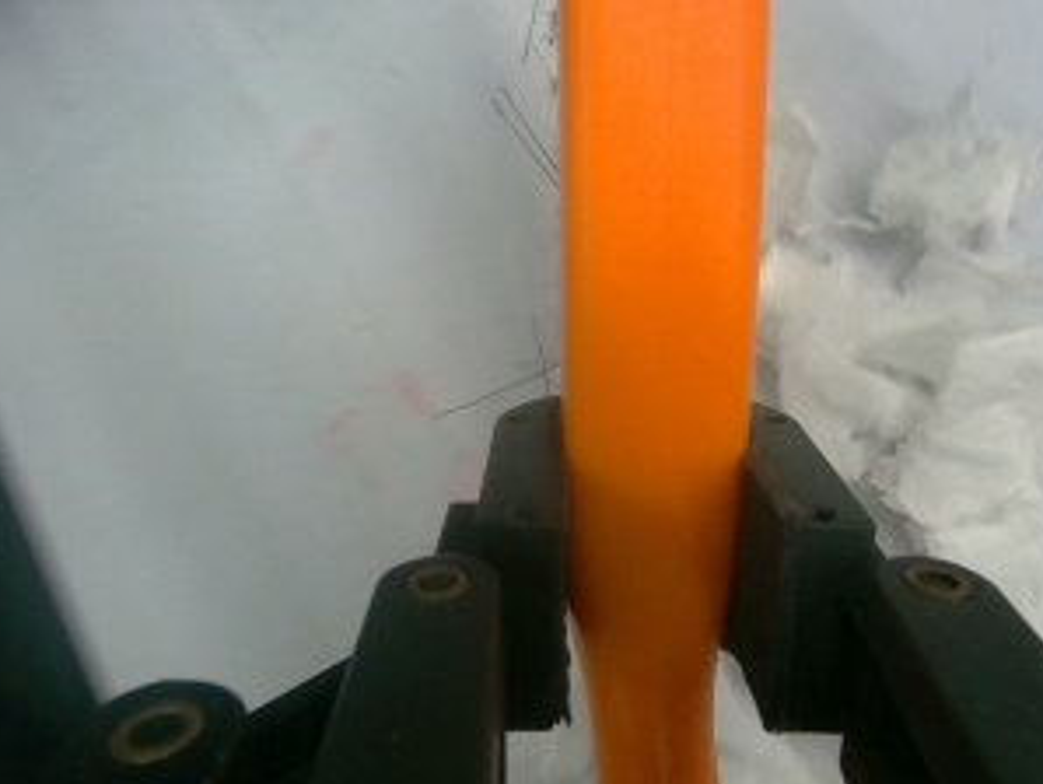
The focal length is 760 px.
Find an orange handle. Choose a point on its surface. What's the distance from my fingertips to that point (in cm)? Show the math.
Where the fingertips would meet: pixel (632, 463), depth ≈ 11.2 cm
Orange handle: pixel (663, 57), depth ≈ 7.9 cm
Forward = object depth - fingertip depth = 7.9 - 11.2 = -3.3 cm
Right of the fingertips ≈ 0.1 cm
Down from the fingertips ≈ -4.4 cm
Straight-line distance = √(forward² + right² + down²) = √((-3.3)² + 0.1² + (-4.4)²) = 5.5 cm
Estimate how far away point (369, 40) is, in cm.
21.9
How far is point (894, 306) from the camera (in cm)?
18.4
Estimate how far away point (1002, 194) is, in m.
0.19
